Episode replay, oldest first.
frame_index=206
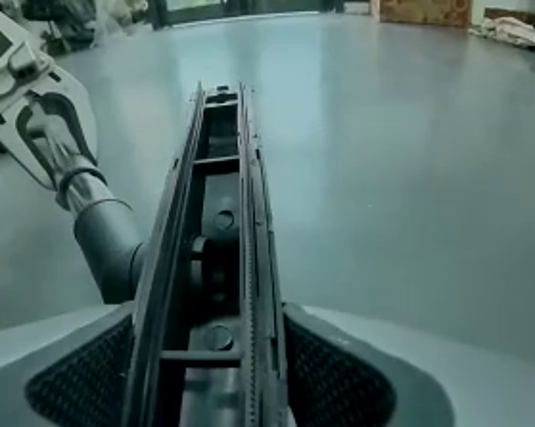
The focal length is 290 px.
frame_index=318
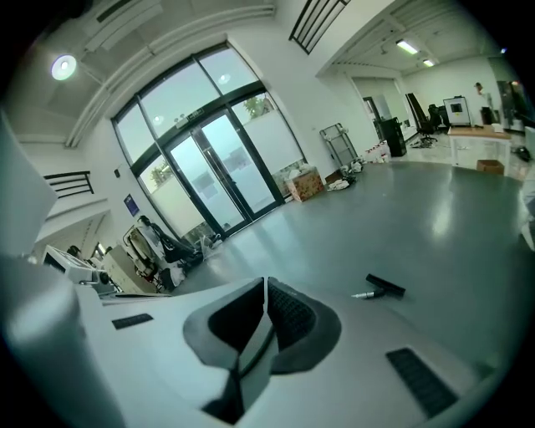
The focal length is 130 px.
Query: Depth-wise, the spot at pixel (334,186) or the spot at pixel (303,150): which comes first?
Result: the spot at pixel (334,186)
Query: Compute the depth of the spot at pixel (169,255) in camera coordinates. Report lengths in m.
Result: 2.074m
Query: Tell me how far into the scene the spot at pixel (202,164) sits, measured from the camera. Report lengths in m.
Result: 2.310m
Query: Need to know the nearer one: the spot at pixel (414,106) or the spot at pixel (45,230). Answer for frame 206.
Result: the spot at pixel (45,230)
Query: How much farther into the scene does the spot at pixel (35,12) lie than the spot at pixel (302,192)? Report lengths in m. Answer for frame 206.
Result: 1.257m
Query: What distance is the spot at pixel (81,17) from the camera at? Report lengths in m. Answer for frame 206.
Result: 1.926m
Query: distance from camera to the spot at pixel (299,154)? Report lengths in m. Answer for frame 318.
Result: 2.596m
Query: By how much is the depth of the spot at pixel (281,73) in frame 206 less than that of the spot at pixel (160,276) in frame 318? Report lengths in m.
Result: 1.199m
